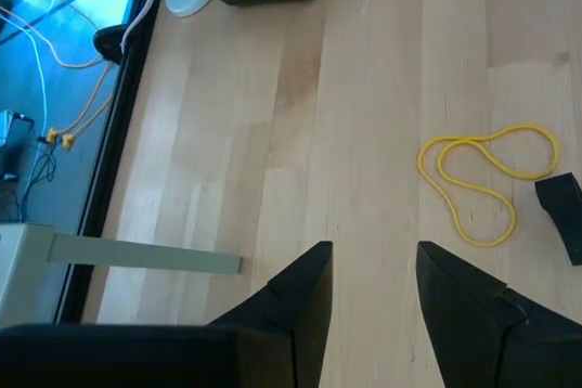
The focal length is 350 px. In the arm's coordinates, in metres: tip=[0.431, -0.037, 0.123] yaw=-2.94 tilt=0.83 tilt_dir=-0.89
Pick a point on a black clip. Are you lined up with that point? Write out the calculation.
Black clip: at (576, 218)
Where the gripper would land if lowered straight down: (453, 292)
Gap right in the picture ≈ 0.070 m
Gap up in the picture ≈ 0.032 m
Picture right, in the arm's axes = (cos(yaw), sin(yaw)) = (cos(-2.94), sin(-2.94)) = (-0.980, -0.200)
Picture up, in the arm's axes = (-sin(yaw), cos(yaw)) = (0.200, -0.980)
Move = gap right × picture right + gap up × picture up = 0.070 × (-0.980, -0.200) + 0.032 × (0.200, -0.980) = (-0.062, -0.045) m
New position = tip + move = (0.431, -0.037) + (-0.062, -0.045) = (0.369, -0.082) m
Distance to move = √((-0.062)² + (-0.045)²) = 0.077 m
Lined up (within 0.02 m)? 0.077 ≥ 0.02, so no
